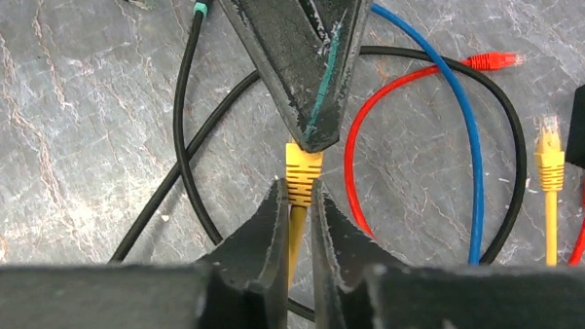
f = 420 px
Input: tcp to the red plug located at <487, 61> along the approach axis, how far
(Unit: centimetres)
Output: 16.8 cm
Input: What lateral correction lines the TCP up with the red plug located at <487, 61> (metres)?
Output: Right by 0.140 m
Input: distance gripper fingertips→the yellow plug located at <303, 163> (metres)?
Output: 0.010 m
